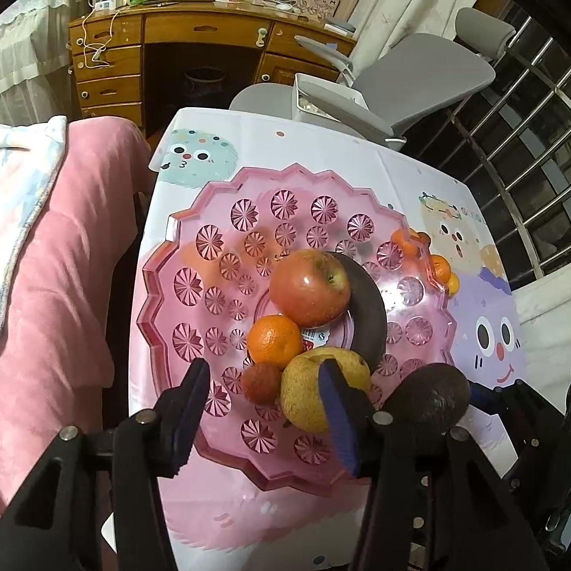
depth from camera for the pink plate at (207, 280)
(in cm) 22.2 cm
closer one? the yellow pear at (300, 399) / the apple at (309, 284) the yellow pear
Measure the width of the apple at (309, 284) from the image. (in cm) 6.7 cm
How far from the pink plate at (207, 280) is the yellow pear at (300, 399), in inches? 4.7 in
